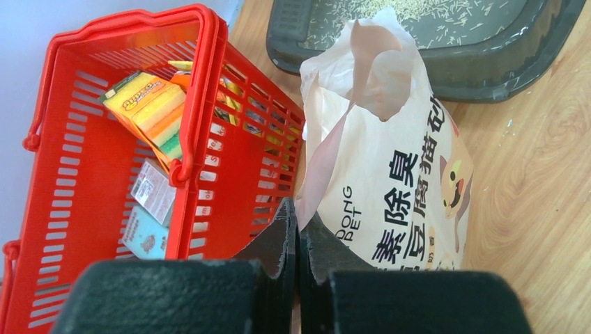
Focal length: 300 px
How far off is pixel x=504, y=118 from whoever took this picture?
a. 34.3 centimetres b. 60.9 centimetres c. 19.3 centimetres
a.
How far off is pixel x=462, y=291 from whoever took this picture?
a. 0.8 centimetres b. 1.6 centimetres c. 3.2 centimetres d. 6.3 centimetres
c.
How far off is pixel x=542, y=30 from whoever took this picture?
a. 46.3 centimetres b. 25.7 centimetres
b.
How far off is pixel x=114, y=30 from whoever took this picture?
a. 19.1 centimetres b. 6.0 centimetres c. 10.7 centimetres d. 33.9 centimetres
d.
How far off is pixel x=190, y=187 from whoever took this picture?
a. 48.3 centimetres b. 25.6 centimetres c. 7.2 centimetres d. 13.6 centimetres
b.
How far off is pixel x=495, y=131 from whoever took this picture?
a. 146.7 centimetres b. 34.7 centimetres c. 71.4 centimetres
b.
